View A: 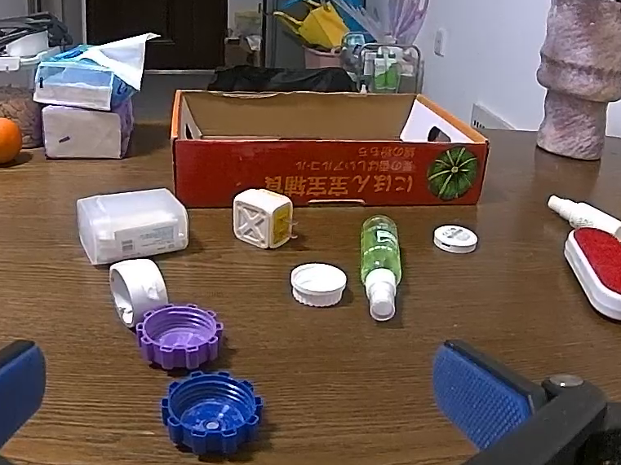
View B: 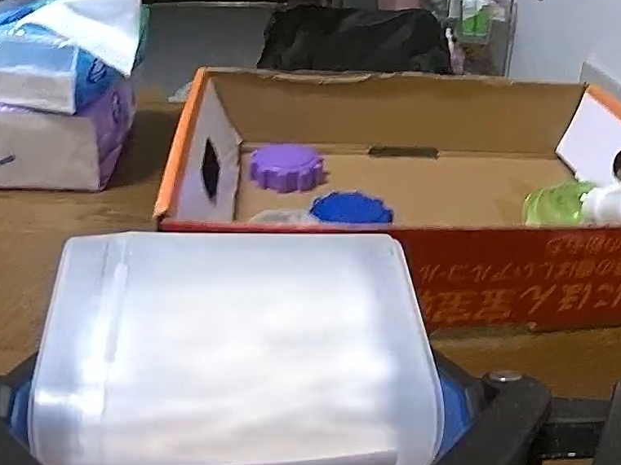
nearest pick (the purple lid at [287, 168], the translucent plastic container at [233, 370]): translucent plastic container
